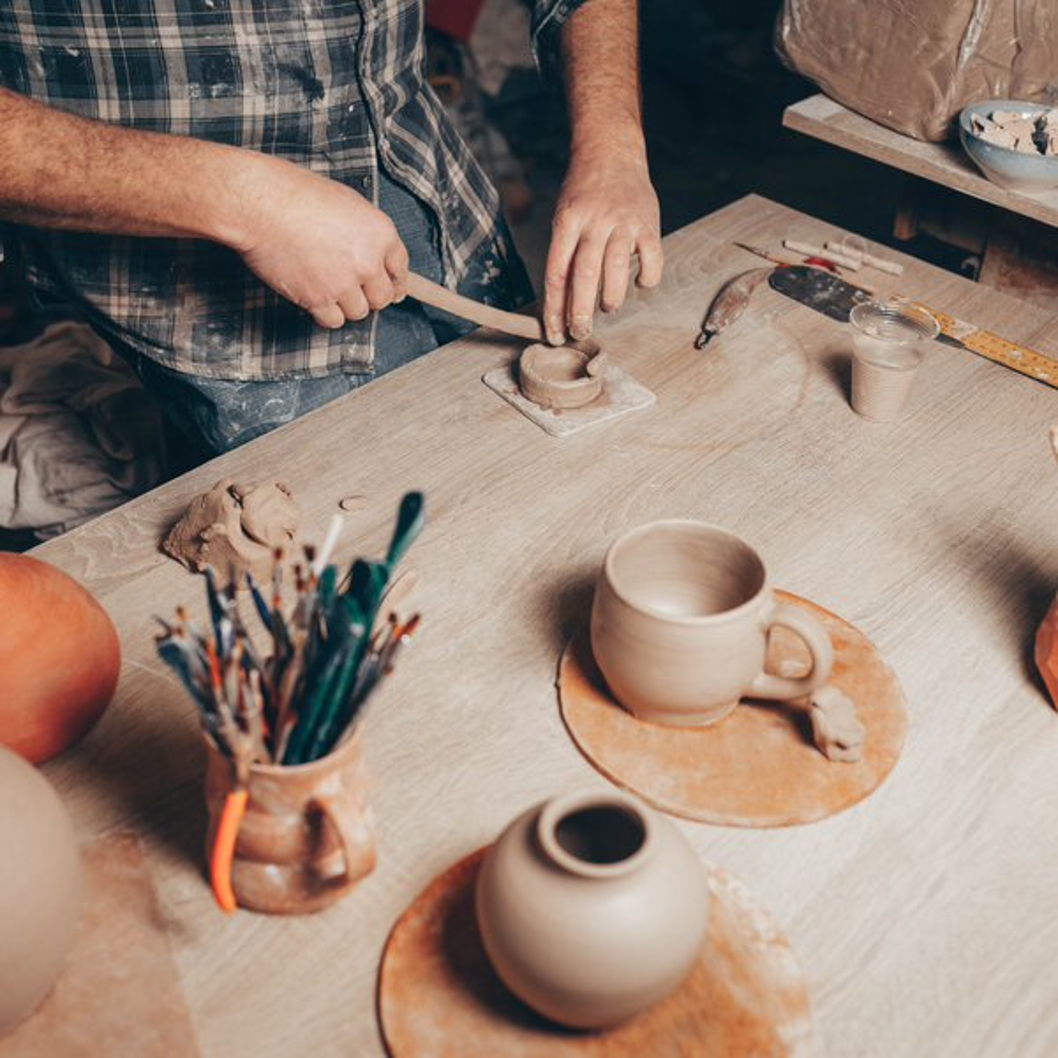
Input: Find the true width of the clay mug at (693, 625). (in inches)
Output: 5.5 in
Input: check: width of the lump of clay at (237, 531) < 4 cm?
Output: No
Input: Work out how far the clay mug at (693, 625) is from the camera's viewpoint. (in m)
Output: 0.743 m
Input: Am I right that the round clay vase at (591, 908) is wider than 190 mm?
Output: No
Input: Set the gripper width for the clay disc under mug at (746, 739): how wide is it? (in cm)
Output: 19.3 cm
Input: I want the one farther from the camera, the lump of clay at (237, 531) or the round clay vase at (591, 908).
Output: The lump of clay
